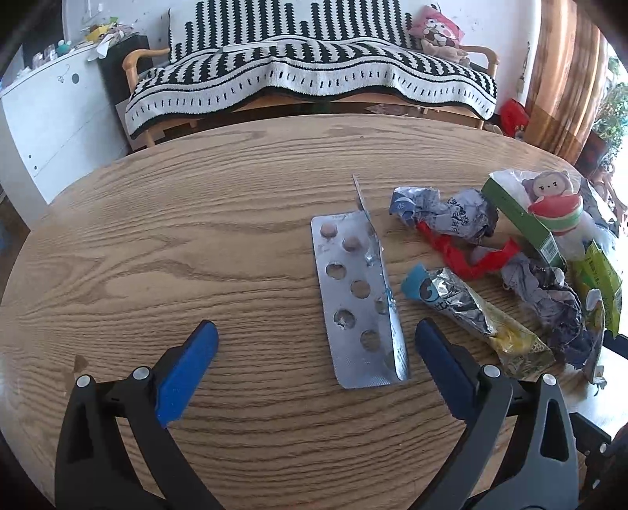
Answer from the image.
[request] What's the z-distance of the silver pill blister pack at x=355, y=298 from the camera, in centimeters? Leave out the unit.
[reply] 12.7
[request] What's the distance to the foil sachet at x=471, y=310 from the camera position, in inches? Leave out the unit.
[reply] 4.1
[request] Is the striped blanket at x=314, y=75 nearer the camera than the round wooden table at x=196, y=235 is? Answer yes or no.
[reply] No.
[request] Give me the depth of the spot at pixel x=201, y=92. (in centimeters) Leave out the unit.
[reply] 64.5
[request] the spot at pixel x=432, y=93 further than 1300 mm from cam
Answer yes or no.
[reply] No.
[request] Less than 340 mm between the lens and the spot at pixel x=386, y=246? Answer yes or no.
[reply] Yes.
